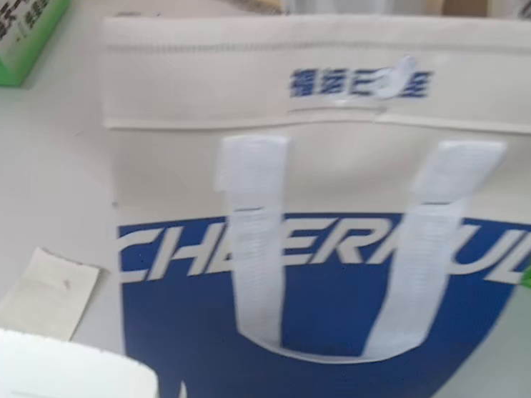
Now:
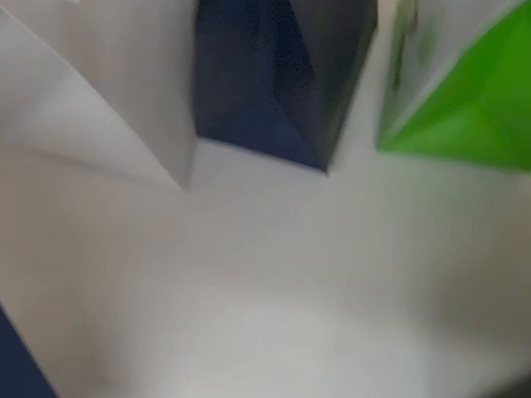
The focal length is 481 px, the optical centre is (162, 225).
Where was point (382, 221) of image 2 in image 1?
[510, 339]
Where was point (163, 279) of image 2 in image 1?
hidden
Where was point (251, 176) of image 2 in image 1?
hidden
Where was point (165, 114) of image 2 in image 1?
hidden
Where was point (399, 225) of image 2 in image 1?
[526, 347]
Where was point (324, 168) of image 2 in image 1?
hidden
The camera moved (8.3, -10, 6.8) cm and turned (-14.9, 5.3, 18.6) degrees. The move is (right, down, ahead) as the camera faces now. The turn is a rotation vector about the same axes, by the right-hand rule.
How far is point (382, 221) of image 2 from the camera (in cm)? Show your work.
Match in image 1: (510, 339)
Lens distortion: small, but non-square pixels can throw off triangulation
Estimated depth ≈ 33.5 cm
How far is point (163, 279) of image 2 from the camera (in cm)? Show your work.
Match in image 1: hidden, so can't triangulate
Estimated depth ≈ 33.9 cm
